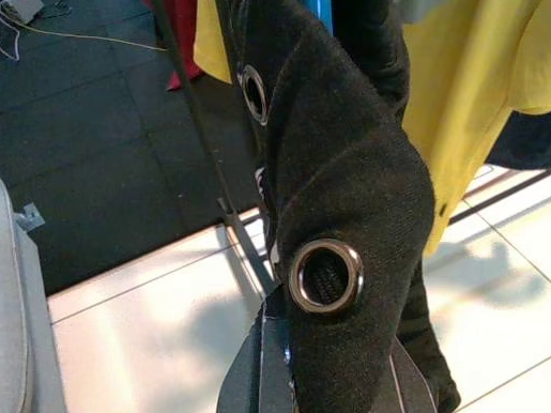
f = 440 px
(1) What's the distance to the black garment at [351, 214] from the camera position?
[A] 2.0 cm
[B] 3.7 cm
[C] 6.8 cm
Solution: C
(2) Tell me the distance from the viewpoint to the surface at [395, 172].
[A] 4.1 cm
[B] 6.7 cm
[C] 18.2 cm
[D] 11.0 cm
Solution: B
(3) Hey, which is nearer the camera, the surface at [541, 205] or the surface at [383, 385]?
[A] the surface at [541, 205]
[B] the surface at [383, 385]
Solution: B
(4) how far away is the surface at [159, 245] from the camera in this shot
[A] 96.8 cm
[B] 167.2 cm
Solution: A
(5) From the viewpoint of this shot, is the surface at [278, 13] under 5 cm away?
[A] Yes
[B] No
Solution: B
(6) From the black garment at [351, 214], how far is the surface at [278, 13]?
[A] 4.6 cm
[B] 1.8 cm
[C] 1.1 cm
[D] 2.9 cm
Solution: A
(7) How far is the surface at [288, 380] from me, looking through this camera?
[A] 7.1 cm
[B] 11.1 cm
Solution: A
